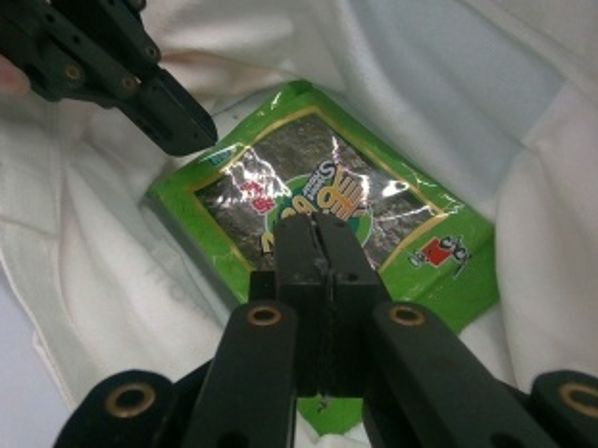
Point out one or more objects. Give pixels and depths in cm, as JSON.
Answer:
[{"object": "green seaweed snack packet", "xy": [420, 229], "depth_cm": 18.9}]

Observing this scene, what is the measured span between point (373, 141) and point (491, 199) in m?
0.062

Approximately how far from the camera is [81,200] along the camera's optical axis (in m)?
0.179

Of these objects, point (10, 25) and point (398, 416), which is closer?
point (398, 416)

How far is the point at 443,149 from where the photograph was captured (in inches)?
7.57

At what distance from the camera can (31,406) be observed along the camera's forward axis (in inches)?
7.32

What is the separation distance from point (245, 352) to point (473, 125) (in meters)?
0.158

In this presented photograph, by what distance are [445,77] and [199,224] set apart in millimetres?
127

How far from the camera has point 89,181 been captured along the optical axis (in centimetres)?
18.4

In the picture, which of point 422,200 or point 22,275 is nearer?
point 22,275

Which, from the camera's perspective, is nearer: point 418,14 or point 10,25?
point 10,25

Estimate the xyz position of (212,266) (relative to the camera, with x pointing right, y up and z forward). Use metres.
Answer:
(-0.039, -0.019, 0.187)

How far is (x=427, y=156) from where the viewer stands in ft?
0.643

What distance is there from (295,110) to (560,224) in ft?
0.446

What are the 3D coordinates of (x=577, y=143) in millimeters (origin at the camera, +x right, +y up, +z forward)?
(91, 26, 141)

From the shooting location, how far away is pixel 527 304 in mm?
170

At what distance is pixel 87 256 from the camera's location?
0.173 m

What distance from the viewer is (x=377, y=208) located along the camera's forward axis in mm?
198
